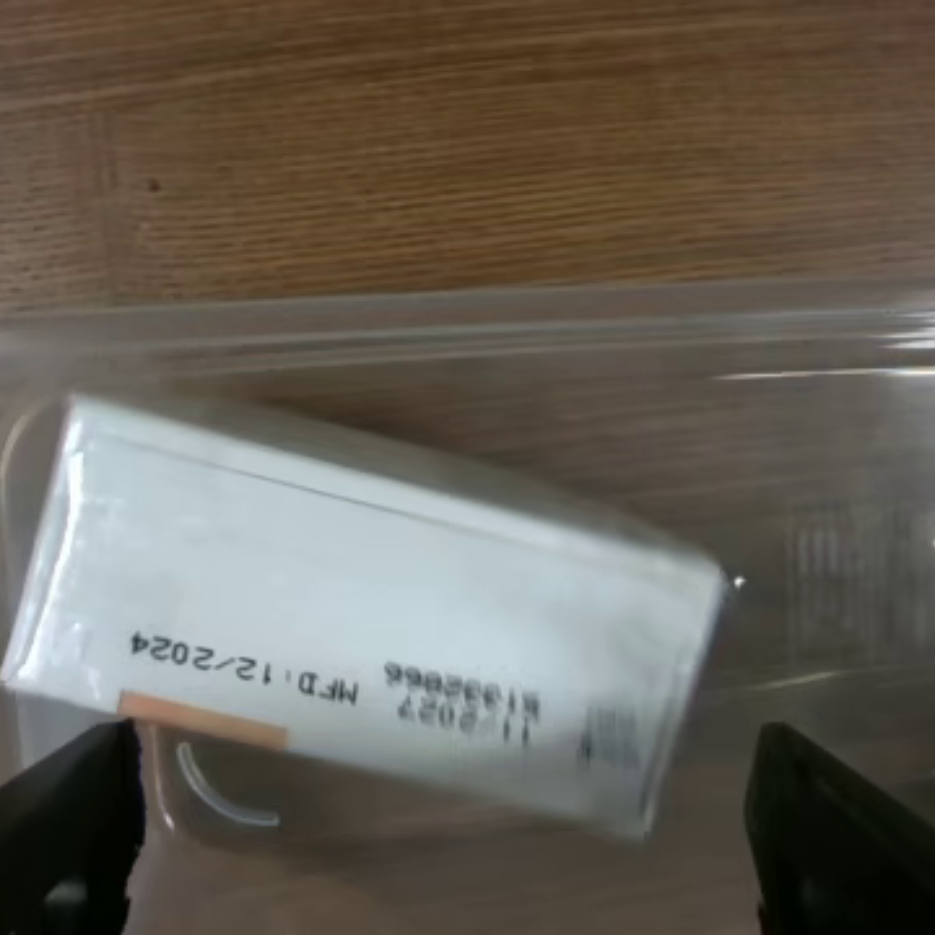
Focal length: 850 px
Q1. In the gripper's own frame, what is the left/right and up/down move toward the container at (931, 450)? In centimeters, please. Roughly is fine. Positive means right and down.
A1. 13, 2

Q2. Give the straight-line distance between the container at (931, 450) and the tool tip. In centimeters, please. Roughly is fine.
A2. 19

